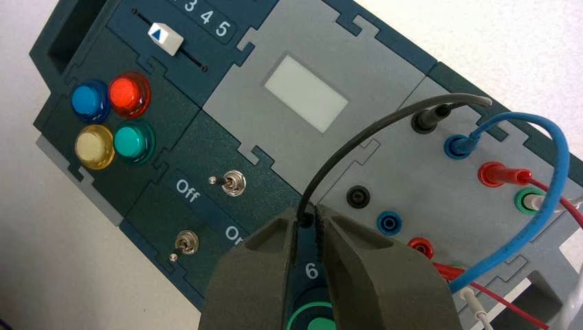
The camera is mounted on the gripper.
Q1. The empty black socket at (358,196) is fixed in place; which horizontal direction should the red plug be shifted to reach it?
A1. Left

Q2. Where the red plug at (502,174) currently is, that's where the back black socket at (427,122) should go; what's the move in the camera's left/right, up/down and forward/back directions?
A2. 3.2cm right, 2.8cm down, 1.2cm back

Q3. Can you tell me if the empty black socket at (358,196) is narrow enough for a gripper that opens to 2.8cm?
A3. Yes

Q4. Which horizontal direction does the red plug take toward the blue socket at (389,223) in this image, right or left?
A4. Left

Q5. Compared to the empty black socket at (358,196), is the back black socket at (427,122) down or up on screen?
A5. Up

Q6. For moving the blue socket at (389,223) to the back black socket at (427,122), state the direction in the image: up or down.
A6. Up

